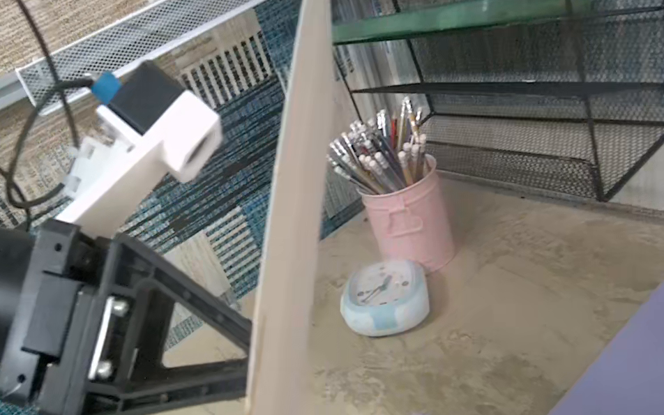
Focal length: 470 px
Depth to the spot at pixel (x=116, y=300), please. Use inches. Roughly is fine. 6 in
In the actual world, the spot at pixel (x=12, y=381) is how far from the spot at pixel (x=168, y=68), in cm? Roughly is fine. 57 cm
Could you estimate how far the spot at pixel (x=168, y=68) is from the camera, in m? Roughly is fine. 0.65 m
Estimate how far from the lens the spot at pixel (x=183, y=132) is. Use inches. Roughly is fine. 8 in
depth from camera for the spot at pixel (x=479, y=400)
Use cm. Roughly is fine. 44 cm
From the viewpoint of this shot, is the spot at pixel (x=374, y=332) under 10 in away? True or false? false
